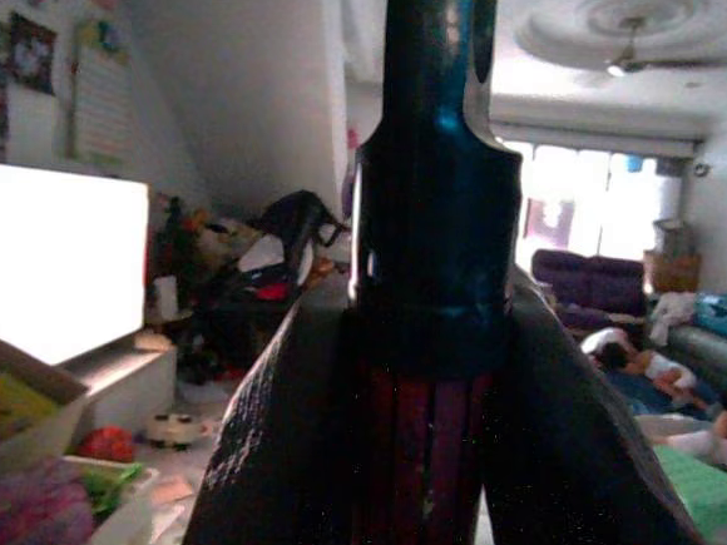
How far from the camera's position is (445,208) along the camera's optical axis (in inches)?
2.42

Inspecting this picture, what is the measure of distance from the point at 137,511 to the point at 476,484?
44.59 inches

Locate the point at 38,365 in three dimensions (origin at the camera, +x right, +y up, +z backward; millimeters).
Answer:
(-676, -192, -1078)

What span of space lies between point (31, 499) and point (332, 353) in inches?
39.22

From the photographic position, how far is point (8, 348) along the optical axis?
109.1 centimetres

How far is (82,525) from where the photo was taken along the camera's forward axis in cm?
87.3

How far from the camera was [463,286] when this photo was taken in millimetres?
64

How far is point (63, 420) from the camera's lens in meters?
0.998

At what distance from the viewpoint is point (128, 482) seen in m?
1.028

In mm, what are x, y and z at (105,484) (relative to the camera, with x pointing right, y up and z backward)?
(-510, -419, -1029)

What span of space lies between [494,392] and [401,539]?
0.086 ft

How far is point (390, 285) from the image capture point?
0.216 feet

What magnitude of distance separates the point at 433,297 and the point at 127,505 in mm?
1108

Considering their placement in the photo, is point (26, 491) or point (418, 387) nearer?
point (418, 387)

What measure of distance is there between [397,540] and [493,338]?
0.034 meters

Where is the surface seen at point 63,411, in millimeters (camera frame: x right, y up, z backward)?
(-574, -266, -992)

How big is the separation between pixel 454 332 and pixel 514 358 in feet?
0.036

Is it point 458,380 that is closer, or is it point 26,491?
point 458,380

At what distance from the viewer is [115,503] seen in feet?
3.182

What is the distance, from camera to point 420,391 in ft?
0.219

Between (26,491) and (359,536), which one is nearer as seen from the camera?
(359,536)
